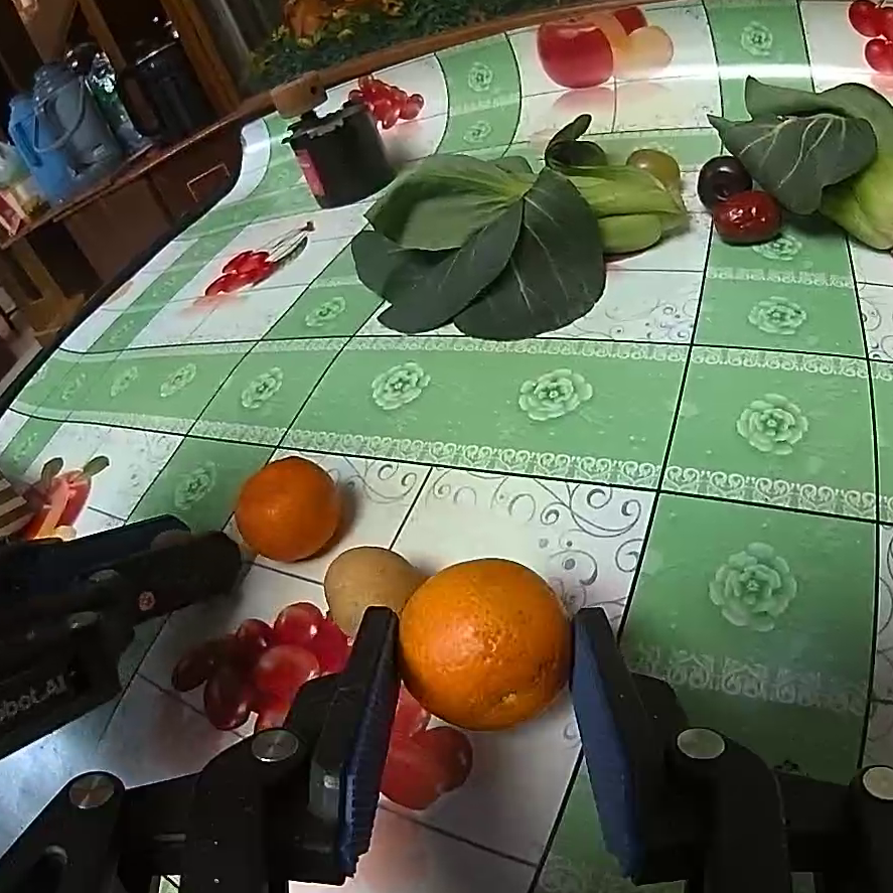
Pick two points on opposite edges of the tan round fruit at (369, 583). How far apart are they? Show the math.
True size ≈ 2.1 cm
Opposite edges: (334, 618), (398, 555)
Size in pixels = √((398 − 334)² + (618 − 555)²) = 90 px
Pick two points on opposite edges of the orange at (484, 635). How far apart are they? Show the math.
True size ≈ 3.3 cm
Opposite edges: (484, 559), (484, 729)
Size in pixels = 729 − 559 = 170 px
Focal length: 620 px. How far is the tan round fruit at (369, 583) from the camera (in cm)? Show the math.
Distance = focal length × true size / size in pixels = 620 × 2.1 / 90 = 14.5 cm
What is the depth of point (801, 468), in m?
0.146
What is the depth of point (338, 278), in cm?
29.8
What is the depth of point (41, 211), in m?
1.378
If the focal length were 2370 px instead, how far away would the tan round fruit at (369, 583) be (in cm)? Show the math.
Distance = focal length × true size / size in pixels = 2370 × 2.1 / 90 = 55.3 cm
